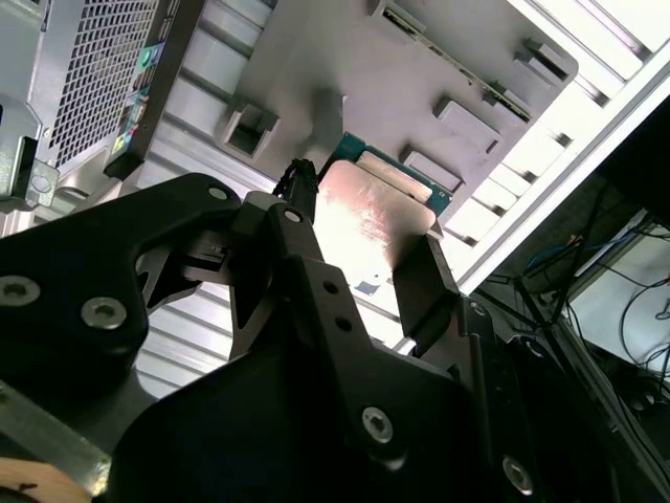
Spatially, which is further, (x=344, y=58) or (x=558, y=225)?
(x=558, y=225)

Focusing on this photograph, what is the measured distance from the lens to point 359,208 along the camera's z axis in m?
0.147

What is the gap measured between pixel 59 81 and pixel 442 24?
248mm

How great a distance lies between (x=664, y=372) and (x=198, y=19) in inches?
76.51

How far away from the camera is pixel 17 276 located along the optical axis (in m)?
0.064

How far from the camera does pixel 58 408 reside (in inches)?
2.34

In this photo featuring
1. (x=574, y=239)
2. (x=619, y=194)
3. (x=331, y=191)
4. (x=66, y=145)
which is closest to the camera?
(x=331, y=191)

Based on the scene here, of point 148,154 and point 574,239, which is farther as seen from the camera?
point 574,239

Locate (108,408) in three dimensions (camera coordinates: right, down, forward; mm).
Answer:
(-34, 24, 63)

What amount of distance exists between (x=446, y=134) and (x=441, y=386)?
28.9cm

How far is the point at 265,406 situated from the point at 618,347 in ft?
5.779

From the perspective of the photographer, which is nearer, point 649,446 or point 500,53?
point 500,53

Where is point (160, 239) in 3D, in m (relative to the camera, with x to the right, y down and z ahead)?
(-0.037, -0.002, 0.088)

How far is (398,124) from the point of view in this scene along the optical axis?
337 millimetres

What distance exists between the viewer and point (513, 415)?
8.2cm

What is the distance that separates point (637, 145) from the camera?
1140mm

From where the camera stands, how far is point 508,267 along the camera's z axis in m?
1.438

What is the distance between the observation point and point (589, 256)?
1.171 metres

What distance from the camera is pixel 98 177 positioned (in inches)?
11.83

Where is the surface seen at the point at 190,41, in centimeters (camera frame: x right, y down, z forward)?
(-10.3, -14.9, 29.6)

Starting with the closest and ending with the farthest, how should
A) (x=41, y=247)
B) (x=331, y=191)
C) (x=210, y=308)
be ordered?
(x=41, y=247)
(x=331, y=191)
(x=210, y=308)

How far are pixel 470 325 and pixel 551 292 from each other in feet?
4.784

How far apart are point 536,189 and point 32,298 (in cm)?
39.2
